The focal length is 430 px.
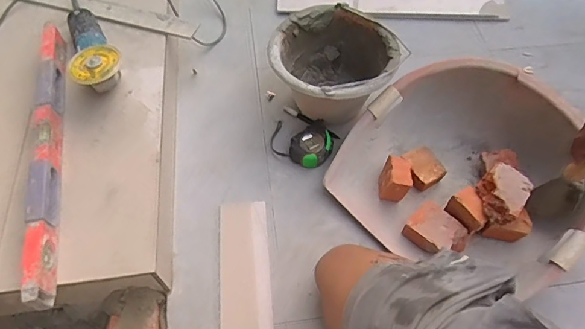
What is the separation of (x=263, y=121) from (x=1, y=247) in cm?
52.3

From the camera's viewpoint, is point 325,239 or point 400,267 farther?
point 325,239

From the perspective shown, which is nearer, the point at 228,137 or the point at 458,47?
the point at 228,137

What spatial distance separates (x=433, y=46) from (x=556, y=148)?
0.431 metres

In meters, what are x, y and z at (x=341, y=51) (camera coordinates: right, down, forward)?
(0.110, -0.253, 0.952)

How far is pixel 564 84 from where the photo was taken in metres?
1.112

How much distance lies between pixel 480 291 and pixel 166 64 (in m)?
0.739

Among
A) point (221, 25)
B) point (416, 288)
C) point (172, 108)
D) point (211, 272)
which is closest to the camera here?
point (416, 288)

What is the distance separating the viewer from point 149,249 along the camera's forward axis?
69.4 centimetres

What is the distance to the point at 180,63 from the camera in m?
1.008

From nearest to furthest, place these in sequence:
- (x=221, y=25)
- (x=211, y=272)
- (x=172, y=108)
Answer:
(x=211, y=272), (x=172, y=108), (x=221, y=25)

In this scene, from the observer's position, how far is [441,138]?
0.914 metres

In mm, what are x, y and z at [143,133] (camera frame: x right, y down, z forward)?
(-275, -58, 795)

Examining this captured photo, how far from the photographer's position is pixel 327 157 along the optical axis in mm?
868

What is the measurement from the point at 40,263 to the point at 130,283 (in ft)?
0.438

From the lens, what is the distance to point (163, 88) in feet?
2.839

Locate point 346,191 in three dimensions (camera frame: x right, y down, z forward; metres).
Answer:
(0.104, 0.052, 0.823)

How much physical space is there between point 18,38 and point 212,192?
60.1 centimetres

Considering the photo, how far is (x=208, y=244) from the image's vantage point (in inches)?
31.04

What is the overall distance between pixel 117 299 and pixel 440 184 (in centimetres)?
63.7

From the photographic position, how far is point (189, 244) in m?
0.782

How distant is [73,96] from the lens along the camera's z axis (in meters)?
0.832

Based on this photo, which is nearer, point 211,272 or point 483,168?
point 211,272
